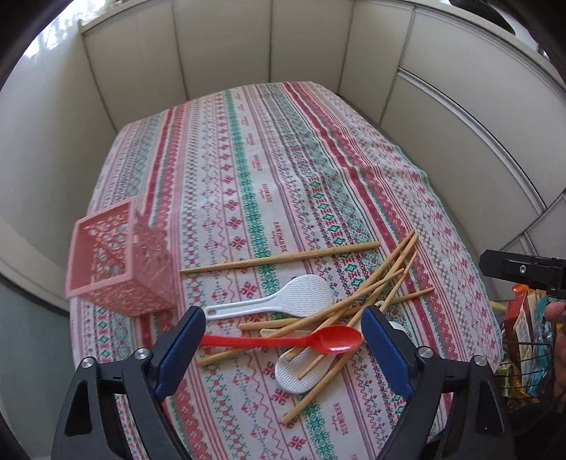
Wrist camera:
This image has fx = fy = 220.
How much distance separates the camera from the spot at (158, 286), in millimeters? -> roughly 174 mm
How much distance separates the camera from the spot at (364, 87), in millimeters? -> roughly 789 mm
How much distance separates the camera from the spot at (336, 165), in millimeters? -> roughly 331 mm
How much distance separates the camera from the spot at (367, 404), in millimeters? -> roughly 172 mm
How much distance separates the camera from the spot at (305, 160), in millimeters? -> roughly 333 mm
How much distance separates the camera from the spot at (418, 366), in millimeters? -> roughly 61 mm
